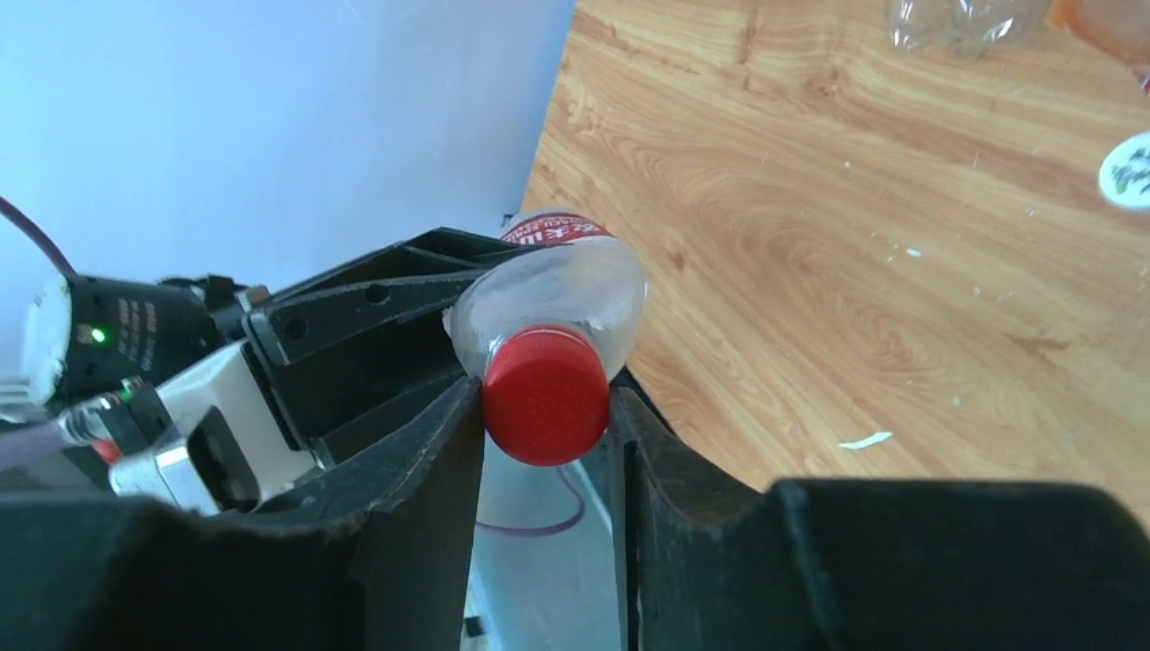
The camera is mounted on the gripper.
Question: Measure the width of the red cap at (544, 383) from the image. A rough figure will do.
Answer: 3 cm

